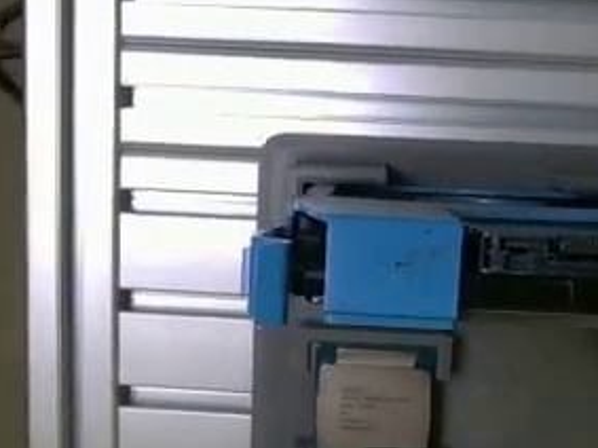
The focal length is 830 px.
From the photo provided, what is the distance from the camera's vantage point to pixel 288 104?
0.314 m

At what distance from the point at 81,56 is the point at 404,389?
0.174 m

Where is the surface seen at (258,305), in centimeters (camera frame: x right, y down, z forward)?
(-0.7, 1.5, 15.4)

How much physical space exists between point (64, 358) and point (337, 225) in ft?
0.692

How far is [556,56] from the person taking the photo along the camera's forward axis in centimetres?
30.5

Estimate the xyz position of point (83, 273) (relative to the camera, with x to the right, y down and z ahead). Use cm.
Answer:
(-8.4, 2.0, 32.9)

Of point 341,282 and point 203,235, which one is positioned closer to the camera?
point 341,282

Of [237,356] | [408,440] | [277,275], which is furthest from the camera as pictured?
[237,356]

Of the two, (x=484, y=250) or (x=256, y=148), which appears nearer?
(x=484, y=250)

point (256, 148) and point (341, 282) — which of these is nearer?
point (341, 282)

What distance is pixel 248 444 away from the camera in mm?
331

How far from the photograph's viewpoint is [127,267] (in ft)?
1.069

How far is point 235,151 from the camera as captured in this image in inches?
12.51

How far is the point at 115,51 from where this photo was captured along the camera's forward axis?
0.316 metres

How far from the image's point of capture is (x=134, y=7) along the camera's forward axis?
0.314 meters

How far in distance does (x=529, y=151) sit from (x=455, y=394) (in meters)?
0.096

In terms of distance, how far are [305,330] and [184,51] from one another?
0.114 m

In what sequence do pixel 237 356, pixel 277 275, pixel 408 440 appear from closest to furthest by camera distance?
pixel 277 275, pixel 408 440, pixel 237 356

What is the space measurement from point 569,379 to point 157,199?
0.566 feet

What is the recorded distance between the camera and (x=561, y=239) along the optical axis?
0.161 m

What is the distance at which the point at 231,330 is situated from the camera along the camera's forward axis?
12.81 inches

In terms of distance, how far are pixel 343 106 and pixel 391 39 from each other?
1.20 inches

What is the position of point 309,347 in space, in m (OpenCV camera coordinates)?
(0.004, 0.046, 0.307)
